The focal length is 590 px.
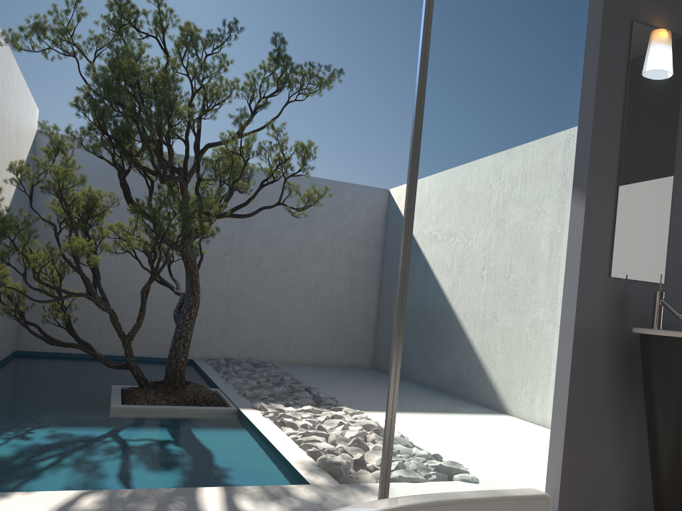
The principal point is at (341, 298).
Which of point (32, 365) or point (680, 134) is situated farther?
point (32, 365)

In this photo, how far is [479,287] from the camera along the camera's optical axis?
9.11 feet

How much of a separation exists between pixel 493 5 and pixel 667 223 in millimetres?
1398

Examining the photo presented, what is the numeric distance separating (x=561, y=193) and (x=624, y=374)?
0.96 m

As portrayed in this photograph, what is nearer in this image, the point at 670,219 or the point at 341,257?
the point at 670,219

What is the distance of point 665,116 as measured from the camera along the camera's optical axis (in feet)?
9.81

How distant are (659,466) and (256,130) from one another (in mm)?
3710

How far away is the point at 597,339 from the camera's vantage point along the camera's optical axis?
2889 mm

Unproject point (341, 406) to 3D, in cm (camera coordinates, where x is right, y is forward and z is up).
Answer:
(0, 523, -97)

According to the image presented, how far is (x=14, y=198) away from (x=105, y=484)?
449 centimetres

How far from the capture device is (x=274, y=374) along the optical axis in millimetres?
7064

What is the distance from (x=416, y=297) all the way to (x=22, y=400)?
3647 millimetres

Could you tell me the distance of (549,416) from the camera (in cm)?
294

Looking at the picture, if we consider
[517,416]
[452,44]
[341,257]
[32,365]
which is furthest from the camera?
[341,257]

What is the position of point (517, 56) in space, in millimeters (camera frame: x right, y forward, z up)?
(846, 2818, 1159)

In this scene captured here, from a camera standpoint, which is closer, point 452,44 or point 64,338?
point 452,44

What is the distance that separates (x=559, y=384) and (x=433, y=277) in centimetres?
86

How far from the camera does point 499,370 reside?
283 cm

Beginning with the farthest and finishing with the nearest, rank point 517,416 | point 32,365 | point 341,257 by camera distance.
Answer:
1. point 341,257
2. point 32,365
3. point 517,416

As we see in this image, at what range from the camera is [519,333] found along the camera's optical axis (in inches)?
113

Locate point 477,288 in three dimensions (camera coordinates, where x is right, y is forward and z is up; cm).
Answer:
(64, 277, 5)

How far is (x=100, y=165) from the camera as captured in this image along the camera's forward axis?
299 inches

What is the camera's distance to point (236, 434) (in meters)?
4.25
